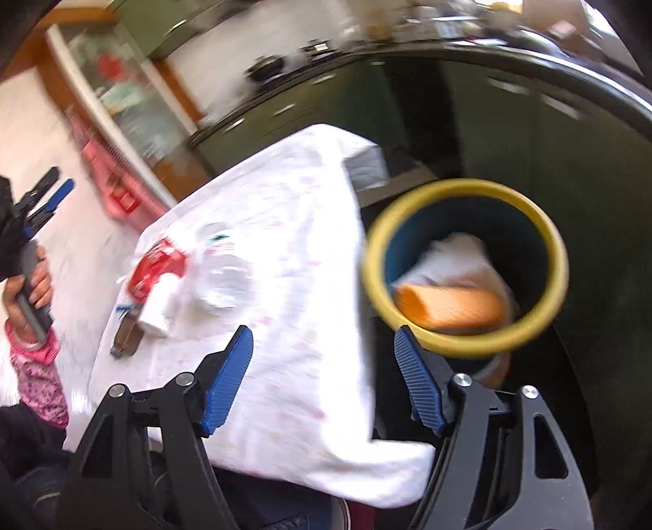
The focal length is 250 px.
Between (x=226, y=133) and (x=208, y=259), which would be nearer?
(x=208, y=259)

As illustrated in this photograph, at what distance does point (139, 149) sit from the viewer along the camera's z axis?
0.948m

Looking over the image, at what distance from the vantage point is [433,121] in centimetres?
87.5

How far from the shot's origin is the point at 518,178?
19.89 inches

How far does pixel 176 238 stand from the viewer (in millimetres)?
398

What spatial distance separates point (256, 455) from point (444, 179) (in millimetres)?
1325

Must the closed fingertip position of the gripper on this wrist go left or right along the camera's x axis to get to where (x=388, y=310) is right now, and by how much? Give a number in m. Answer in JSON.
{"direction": "right", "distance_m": 0.060}

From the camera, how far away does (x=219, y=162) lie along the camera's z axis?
153.3 cm

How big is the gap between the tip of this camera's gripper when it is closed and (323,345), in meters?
0.064

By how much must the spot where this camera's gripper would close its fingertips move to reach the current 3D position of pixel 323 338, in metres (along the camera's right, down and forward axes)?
(-0.001, 0.020, 0.063)

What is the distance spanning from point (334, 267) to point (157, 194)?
3.916 feet

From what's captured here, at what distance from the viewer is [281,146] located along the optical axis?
0.475m

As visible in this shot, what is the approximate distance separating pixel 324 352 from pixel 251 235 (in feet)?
0.687

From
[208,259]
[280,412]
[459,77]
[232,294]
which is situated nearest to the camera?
[280,412]

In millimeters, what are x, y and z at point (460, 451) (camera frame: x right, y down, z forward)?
(34, 46, 43)

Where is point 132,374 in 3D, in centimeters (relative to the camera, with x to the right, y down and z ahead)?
(-29.0, 16.5, 27.2)

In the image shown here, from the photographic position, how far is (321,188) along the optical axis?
32.9cm

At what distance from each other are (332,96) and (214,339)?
1585 mm

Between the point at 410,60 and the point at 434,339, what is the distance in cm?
104.8

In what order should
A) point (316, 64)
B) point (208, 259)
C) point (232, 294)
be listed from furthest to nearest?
point (316, 64)
point (232, 294)
point (208, 259)

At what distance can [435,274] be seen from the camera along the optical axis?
304mm

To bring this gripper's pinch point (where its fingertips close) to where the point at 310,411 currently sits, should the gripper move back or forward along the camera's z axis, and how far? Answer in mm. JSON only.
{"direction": "forward", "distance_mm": 27}

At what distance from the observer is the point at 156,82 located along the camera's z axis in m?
1.125

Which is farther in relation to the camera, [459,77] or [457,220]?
[459,77]

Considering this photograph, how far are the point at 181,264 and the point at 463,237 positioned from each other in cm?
42.5

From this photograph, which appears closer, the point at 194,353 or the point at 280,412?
the point at 280,412

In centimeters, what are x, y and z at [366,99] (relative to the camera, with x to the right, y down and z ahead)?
(27.9, -107.9, 134.4)
